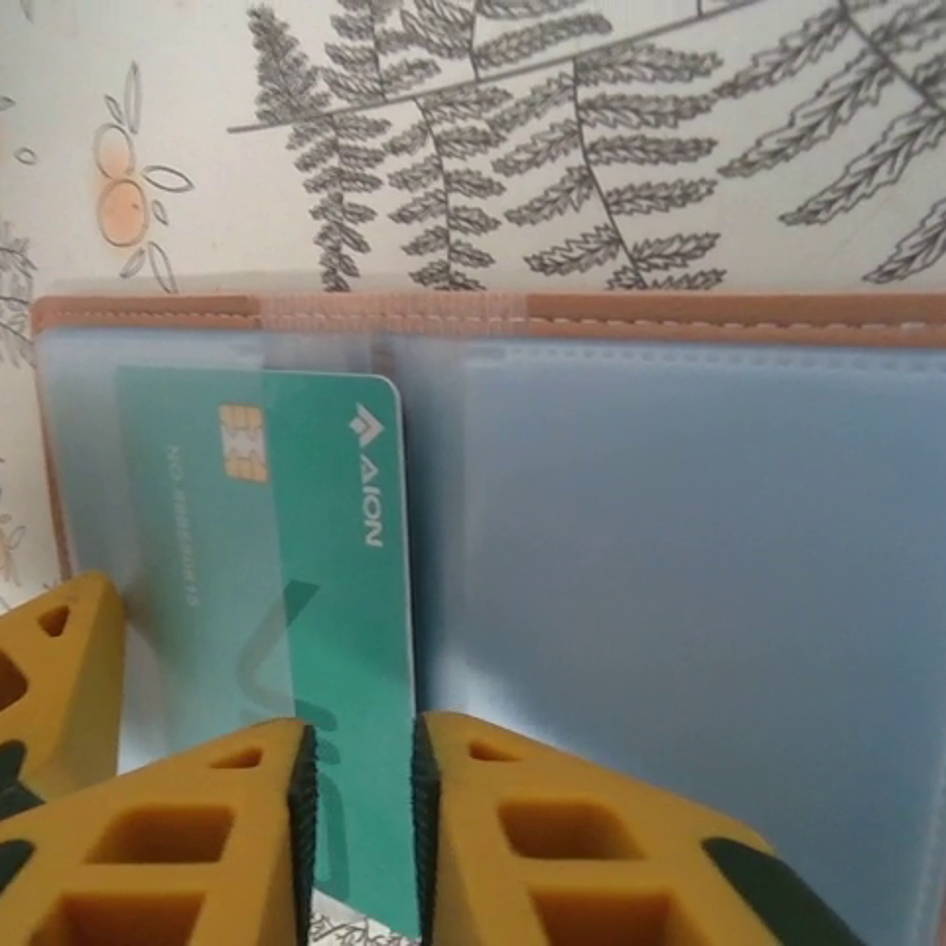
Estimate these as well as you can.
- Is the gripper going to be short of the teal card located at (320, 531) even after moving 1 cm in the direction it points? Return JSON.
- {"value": true}
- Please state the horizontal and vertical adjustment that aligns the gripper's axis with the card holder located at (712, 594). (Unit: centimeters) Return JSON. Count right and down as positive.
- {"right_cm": 3.8, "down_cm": -2.3}
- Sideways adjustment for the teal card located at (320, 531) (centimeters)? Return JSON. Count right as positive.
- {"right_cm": -0.6}
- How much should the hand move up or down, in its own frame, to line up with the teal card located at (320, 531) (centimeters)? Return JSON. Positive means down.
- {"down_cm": -1.8}
